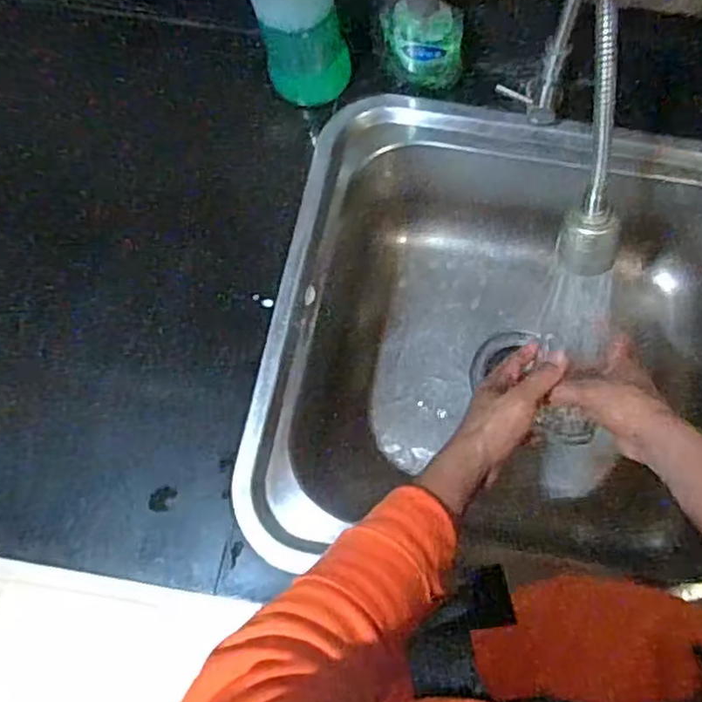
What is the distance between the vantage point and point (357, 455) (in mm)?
820

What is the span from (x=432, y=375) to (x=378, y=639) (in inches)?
17.92

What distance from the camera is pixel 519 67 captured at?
2.324ft

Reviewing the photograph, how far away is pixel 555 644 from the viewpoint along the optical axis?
1.248ft

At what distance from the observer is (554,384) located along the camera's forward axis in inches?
22.51

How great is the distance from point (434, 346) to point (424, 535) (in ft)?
1.31

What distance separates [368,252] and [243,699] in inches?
22.63

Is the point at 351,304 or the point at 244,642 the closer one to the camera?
the point at 244,642

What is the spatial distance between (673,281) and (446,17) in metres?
0.43

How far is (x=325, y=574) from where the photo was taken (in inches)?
18.03

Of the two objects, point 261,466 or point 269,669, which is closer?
point 269,669

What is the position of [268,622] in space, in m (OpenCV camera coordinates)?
(-0.047, 0.162, 0.431)

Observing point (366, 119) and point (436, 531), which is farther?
point (366, 119)

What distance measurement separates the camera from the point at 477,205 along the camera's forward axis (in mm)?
846

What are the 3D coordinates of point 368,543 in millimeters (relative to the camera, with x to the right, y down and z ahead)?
(15, 132, 482)

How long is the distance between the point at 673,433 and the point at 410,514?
22.9cm

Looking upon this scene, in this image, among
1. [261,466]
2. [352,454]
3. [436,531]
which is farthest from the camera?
[352,454]

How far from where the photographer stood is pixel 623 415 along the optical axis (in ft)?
1.85

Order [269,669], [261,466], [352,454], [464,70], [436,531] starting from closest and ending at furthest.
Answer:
1. [269,669]
2. [436,531]
3. [261,466]
4. [464,70]
5. [352,454]

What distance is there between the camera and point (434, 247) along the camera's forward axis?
0.87 metres

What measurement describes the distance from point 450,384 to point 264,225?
0.30 meters

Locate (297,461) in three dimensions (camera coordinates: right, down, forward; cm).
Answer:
(-5.5, 12.0, 77.5)

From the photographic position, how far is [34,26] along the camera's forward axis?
815mm
